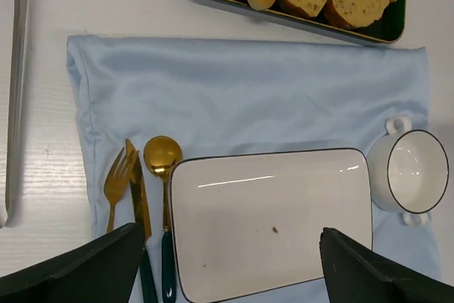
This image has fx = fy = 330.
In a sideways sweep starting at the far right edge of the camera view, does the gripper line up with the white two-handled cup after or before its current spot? Before
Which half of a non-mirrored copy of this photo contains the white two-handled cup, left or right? Right
